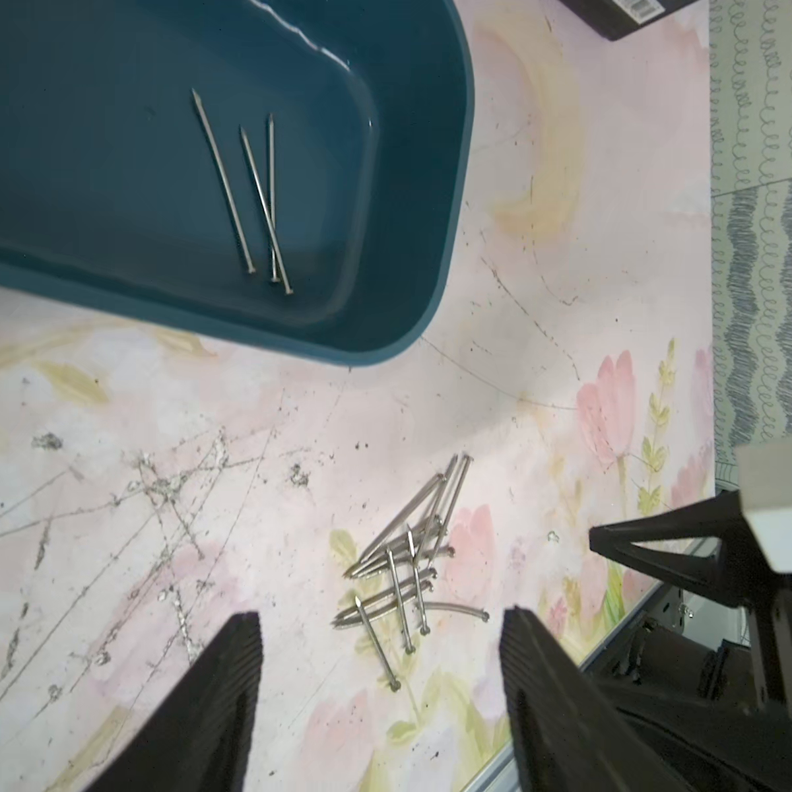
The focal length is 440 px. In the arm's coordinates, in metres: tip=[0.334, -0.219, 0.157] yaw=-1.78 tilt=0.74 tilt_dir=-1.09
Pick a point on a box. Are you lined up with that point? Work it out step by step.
Box: pixel (421, 205)
Where the gripper would land if lowered straight down: (207, 493)
Offset right in the image ≈ 0.088 m
Offset up in the image ≈ 0.129 m
Image right, in the arm's axes = (cos(yaw), sin(yaw)) = (cos(-1.78), sin(-1.78)) = (-0.208, -0.978)
Image up, in the arm's axes = (-sin(yaw), cos(yaw)) = (0.978, -0.208)
Move = offset right × image right + offset up × image up = 0.088 × (-0.208, -0.978) + 0.129 × (0.978, -0.208) = (0.108, -0.113) m
Target = tip + move = (0.334, -0.219) + (0.108, -0.113) = (0.442, -0.332) m
Distance to move = √(0.108² + (-0.113)²) = 0.156 m
Lined up (within 0.02 m)? 0.156 ≥ 0.02, so no
